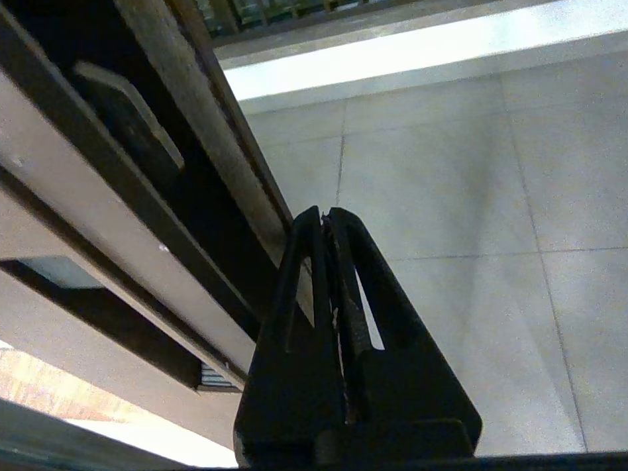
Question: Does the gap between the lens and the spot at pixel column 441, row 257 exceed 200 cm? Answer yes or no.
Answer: no

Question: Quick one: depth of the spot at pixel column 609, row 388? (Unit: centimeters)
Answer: about 91.7 cm

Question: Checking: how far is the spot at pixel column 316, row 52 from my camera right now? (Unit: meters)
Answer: about 1.561 m

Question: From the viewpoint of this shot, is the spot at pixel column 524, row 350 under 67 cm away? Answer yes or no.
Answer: no

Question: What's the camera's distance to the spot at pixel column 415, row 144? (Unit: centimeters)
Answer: about 139.0 cm

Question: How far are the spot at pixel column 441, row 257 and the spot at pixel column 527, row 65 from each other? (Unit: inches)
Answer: about 30.0 in

